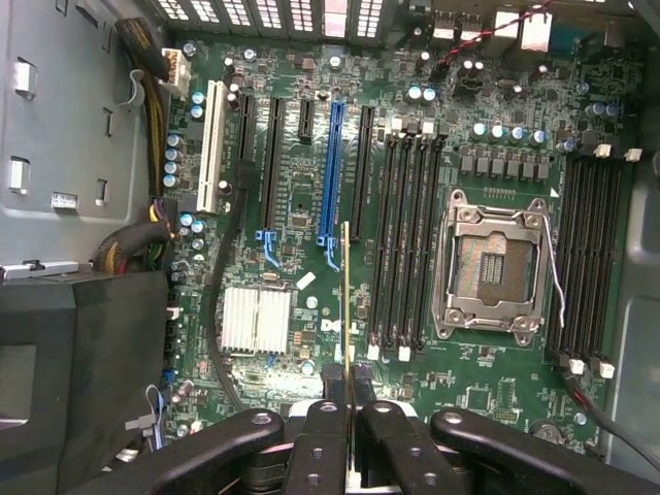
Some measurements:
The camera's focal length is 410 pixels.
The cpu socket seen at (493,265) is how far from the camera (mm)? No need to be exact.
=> 278 mm.
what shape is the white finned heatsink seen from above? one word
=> Square
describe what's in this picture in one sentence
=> A dark robot gripper reaches over a green motherboard inside an open computer case, with memory slots, expansion slots, a processor socket and cables in view.
